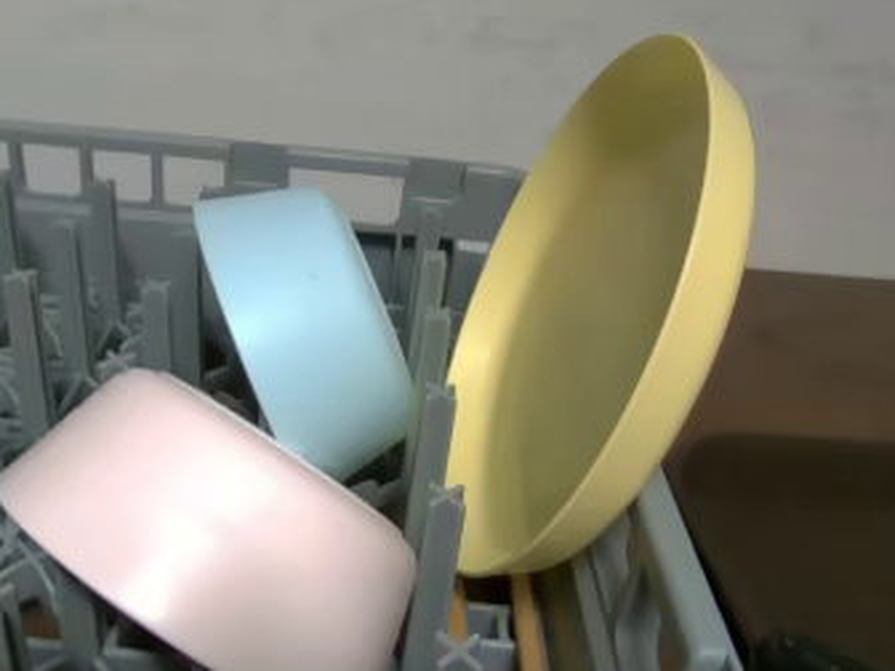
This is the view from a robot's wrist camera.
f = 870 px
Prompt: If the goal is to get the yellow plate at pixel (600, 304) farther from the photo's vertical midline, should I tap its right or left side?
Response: left

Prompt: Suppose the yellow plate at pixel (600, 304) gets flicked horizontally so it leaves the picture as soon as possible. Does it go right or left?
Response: right

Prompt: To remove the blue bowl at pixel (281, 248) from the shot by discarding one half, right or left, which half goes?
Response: left

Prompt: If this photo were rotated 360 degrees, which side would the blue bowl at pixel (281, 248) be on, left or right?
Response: left

